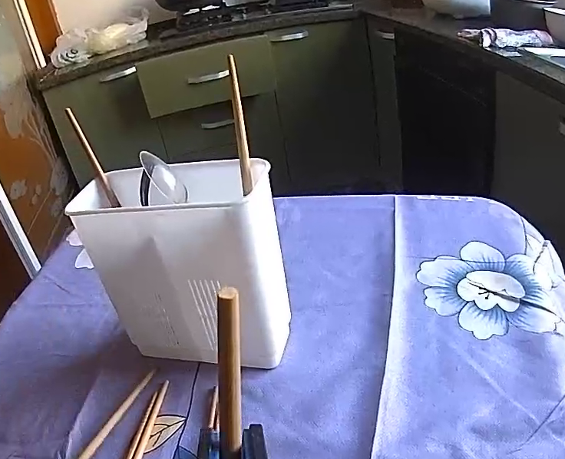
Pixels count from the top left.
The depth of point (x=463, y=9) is 4.3 feet.
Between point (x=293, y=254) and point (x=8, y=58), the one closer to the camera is point (x=293, y=254).
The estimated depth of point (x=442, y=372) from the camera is 1.1 feet.
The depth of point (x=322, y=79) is 5.9 feet.
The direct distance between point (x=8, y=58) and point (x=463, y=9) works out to 5.1 feet.
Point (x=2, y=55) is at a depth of 4.7 feet.
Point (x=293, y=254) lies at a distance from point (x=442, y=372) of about 0.7 feet.
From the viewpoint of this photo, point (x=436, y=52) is 4.0 feet away.
